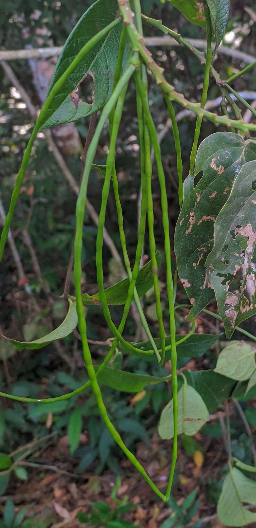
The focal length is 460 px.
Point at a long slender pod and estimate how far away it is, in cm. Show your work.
Position in the image: (169, 271)
Endpoints: (137, 74), (169, 496)
Span in pixels = √((169 - 137)² + (496 - 74)²) = 423 px
True span ≈ 31.0 cm
Depth = focal length · true span / span in pixels = 460 · 31.0 / 423 = 33.7 cm
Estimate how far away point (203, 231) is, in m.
0.45
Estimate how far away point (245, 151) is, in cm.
44.0
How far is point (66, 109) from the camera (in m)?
0.42
